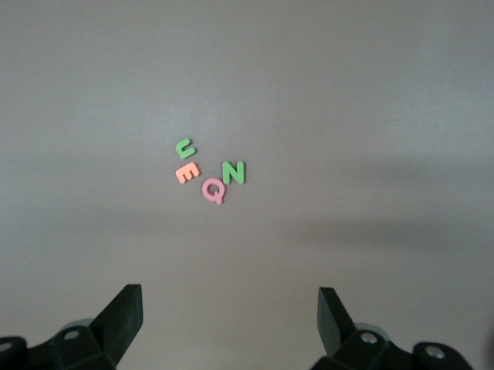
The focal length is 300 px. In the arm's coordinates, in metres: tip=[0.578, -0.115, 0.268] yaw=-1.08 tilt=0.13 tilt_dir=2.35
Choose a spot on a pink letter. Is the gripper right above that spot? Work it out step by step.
Pink letter: pixel (217, 196)
Going straight down, the gripper lands at: (266, 208)
Gap right in the image ~ -0.069 m
Gap up in the image ~ 0.017 m
Image right, in the arm's axes = (cos(yaw), sin(yaw)) = (cos(-1.08), sin(-1.08)) = (0.471, -0.882)
Image up, in the arm's axes = (-sin(yaw), cos(yaw)) = (0.882, 0.471)
Move = gap right * image right + gap up * image up = -0.069 * (0.471, -0.882) + 0.017 * (0.882, 0.471) = (-0.018, 0.069) m
New position = tip + move = (0.578, -0.115) + (-0.018, 0.069) = (0.560, -0.046) m
Distance to move = sqrt((-0.018)**2 + 0.069**2) = 0.071 m
Lined up (within 0.02 m)? 0.071 >= 0.02, so no
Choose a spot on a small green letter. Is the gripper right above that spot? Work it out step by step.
Small green letter: pixel (230, 173)
Going straight down, the gripper lands at: (266, 208)
Gap right in the image ~ -0.050 m
Gap up in the image ~ 0.051 m
Image right, in the arm's axes = (cos(yaw), sin(yaw)) = (cos(-1.08), sin(-1.08)) = (0.471, -0.882)
Image up, in the arm's axes = (-sin(yaw), cos(yaw)) = (0.882, 0.471)
Move = gap right * image right + gap up * image up = -0.050 * (0.471, -0.882) + 0.051 * (0.882, 0.471) = (0.021, 0.068) m
New position = tip + move = (0.578, -0.115) + (0.021, 0.068) = (0.599, -0.047) m
Distance to move = sqrt(0.021**2 + 0.068**2) = 0.071 m
Lined up (within 0.02 m)? 0.071 >= 0.02, so no
